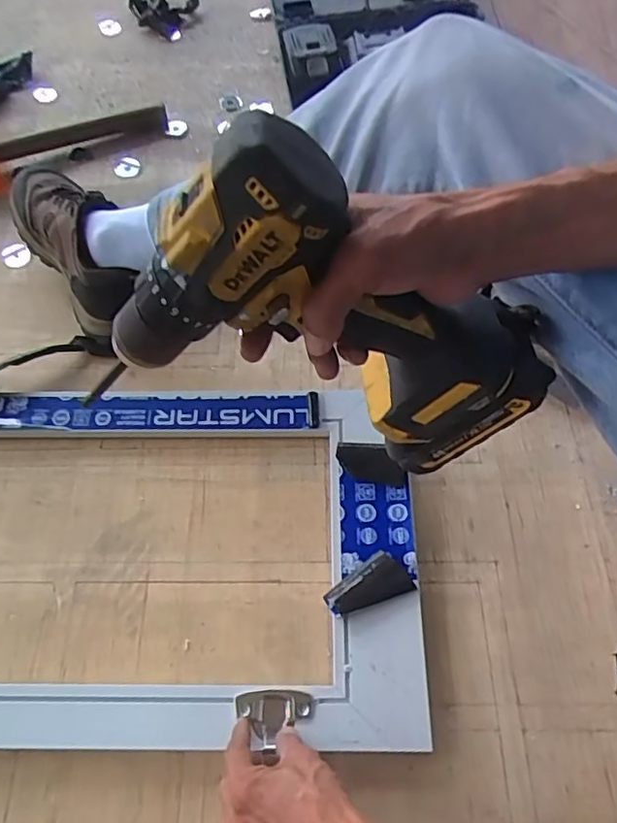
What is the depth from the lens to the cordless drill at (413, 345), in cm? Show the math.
Opposite edges: (136, 281), (554, 381)
Actual size parallel to the image plane ≈ 24.3 cm
Apparent size = √((554 − 136)² + (381 − 281)²) = 430 px
Focal length ≈ 600 px
Distance from the camera = focal length × actual size / apparent size = 600 × 24.3 / 430 = 33.9 cm
